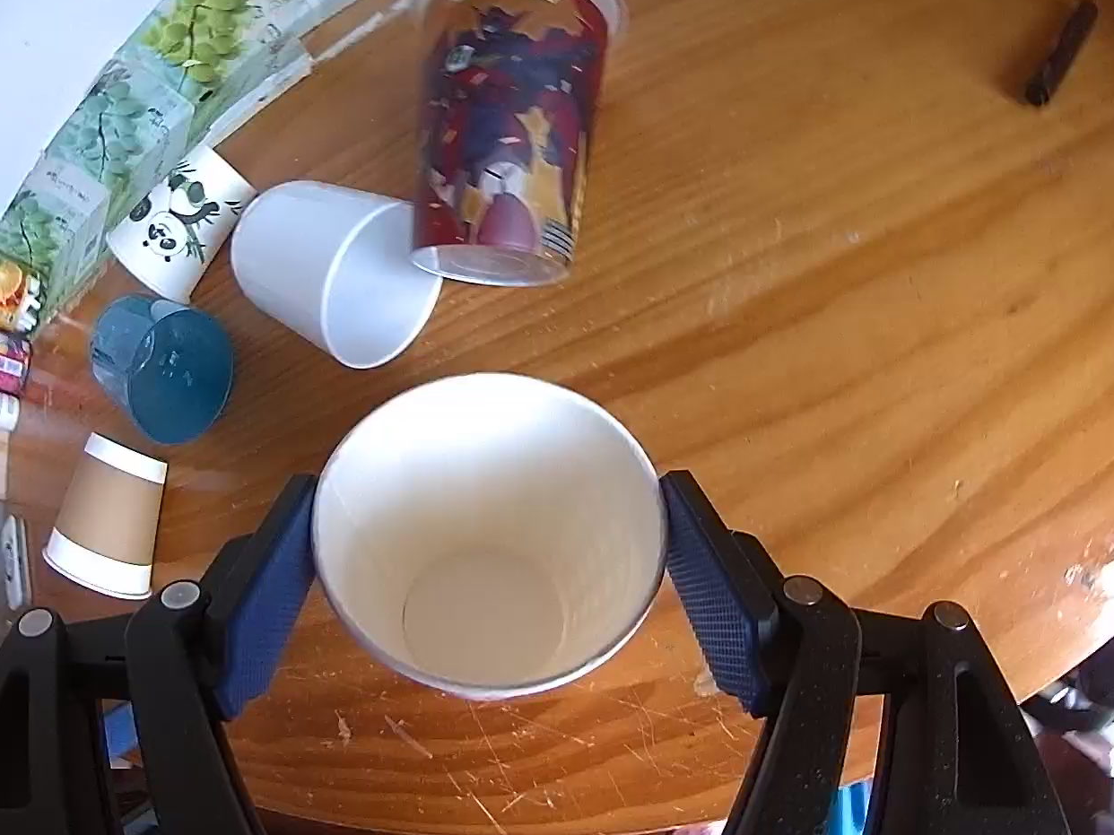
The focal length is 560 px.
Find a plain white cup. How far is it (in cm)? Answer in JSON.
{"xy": [317, 254], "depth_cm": 18.9}
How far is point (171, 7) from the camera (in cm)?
34.0
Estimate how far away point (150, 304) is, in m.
0.26
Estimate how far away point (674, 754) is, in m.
0.13
